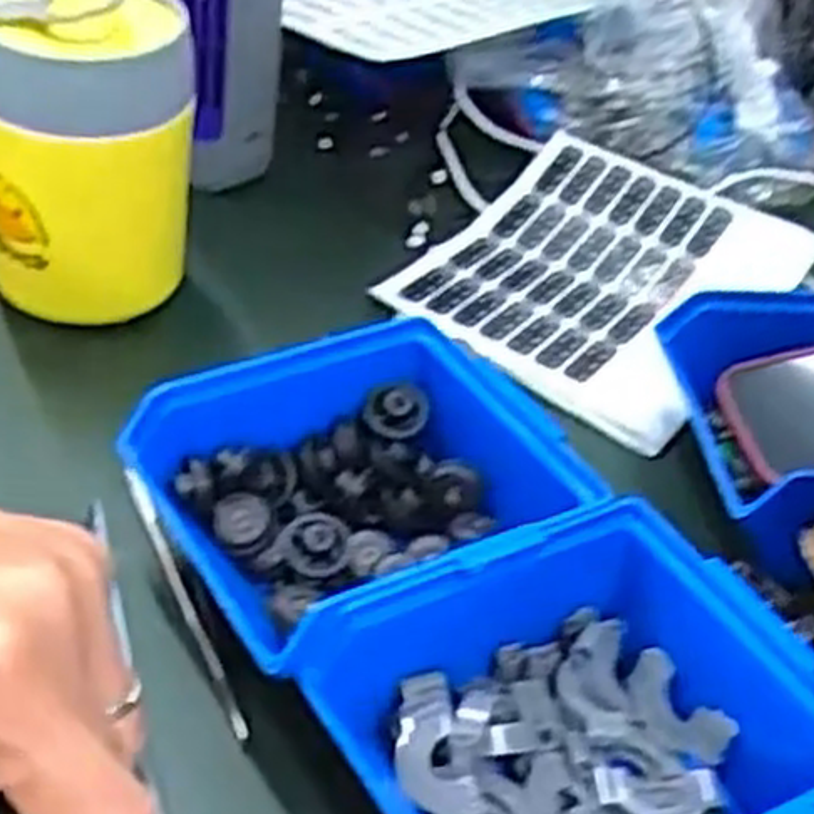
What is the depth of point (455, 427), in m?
0.405
